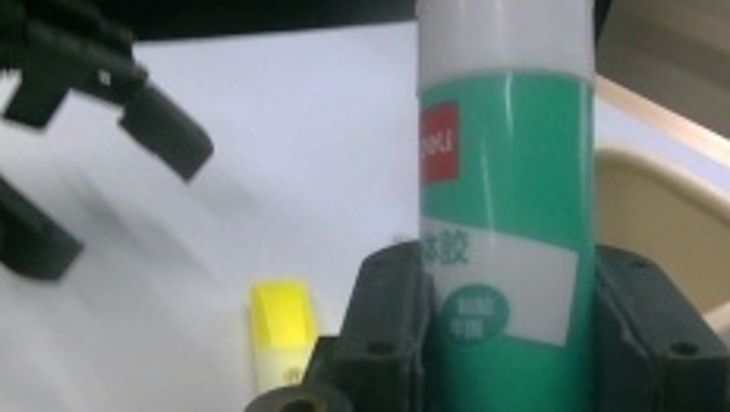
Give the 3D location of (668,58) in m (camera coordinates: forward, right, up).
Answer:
(1.552, 0.710, 0.347)

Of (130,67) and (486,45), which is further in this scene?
(130,67)

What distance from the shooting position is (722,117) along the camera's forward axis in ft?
4.87

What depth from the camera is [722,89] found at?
1.47m

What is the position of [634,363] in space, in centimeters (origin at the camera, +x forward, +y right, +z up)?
(7.4, 3.0, -1.8)

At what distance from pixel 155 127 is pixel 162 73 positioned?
20.8cm

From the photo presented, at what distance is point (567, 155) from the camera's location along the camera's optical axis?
88 millimetres

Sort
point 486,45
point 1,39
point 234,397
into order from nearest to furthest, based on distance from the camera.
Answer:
point 486,45
point 234,397
point 1,39

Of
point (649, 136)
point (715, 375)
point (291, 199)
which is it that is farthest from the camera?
point (649, 136)

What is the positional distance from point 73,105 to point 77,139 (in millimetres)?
44

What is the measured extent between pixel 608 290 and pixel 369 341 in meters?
0.03

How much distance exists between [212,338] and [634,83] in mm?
1589

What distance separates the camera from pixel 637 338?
0.07 metres

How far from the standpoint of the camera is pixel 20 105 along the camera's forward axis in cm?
30.3

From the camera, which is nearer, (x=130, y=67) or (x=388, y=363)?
(x=388, y=363)

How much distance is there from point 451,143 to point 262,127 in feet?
1.18

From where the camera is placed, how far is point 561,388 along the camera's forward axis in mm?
85

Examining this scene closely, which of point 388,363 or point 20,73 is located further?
point 20,73

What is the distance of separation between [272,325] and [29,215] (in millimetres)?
90

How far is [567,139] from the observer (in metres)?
0.09

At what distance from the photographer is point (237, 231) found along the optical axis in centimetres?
34.2

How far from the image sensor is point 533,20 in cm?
8.9

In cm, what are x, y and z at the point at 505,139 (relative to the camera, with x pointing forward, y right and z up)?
(8.8, 1.8, 0.8)
